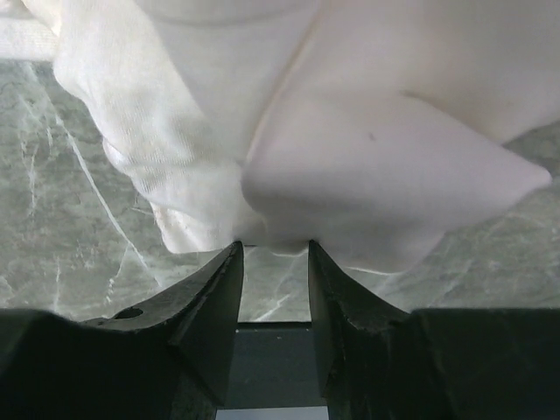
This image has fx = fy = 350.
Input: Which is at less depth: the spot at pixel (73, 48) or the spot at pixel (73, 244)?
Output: spot at pixel (73, 48)
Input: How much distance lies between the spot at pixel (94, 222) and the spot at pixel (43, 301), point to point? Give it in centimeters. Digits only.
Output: 7.3
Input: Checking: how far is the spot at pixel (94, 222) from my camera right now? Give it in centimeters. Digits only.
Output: 14.4
